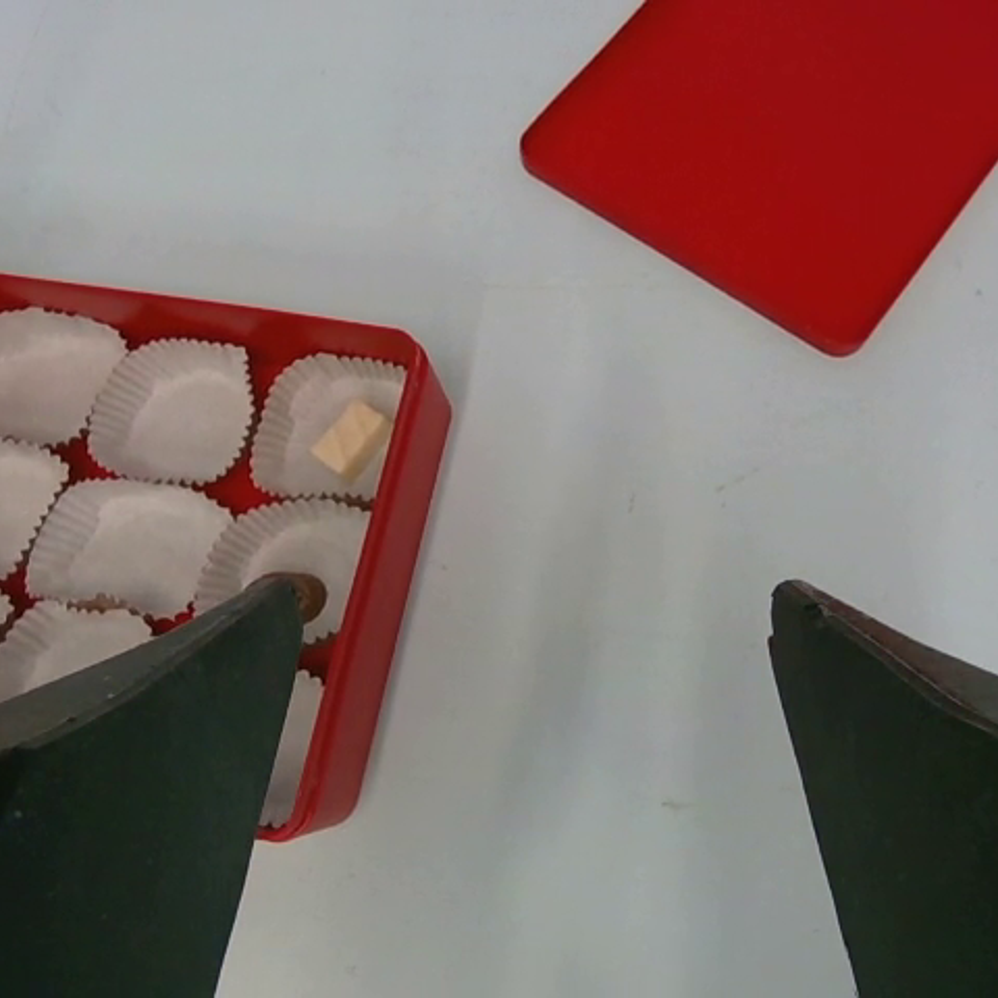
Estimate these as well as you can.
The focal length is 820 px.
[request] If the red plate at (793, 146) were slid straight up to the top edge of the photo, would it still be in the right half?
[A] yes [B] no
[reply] A
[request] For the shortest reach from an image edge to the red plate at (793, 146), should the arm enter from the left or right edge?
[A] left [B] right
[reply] B
